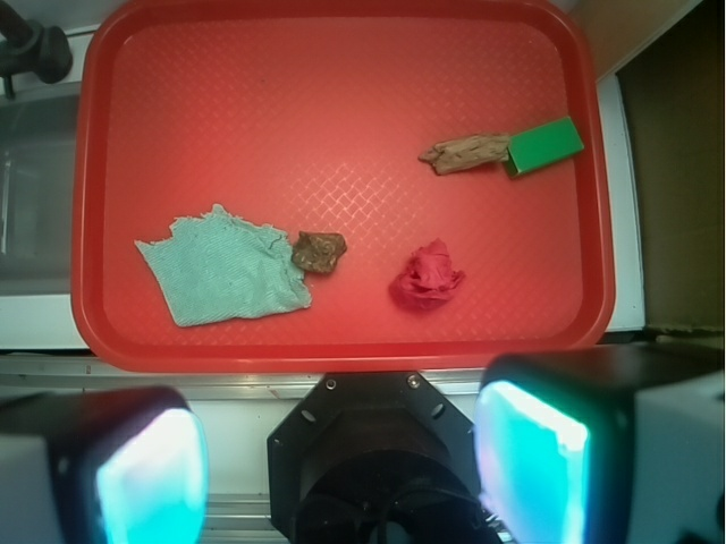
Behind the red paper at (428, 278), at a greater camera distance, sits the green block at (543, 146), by 0.043 meters.
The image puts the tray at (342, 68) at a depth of 0.291 meters.
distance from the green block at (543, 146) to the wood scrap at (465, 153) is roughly 0.065 meters
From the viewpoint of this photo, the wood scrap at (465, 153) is 0.276 meters away.
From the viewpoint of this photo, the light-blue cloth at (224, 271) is 0.275 meters away.
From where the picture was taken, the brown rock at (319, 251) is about 0.261 meters away.
